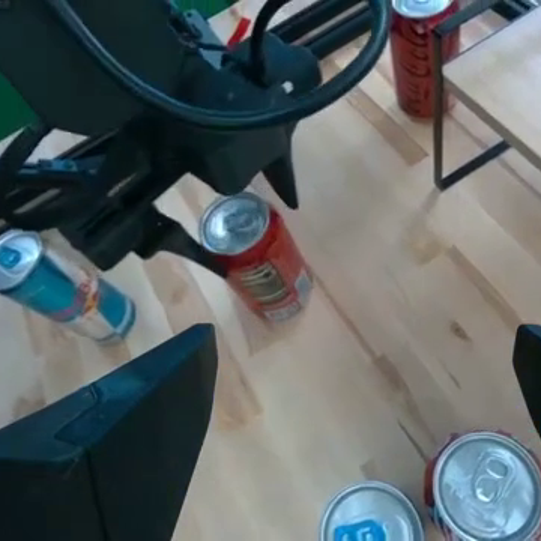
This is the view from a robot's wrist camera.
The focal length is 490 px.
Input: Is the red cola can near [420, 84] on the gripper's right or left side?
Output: right
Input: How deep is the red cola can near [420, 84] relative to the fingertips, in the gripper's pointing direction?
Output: 41.2 cm
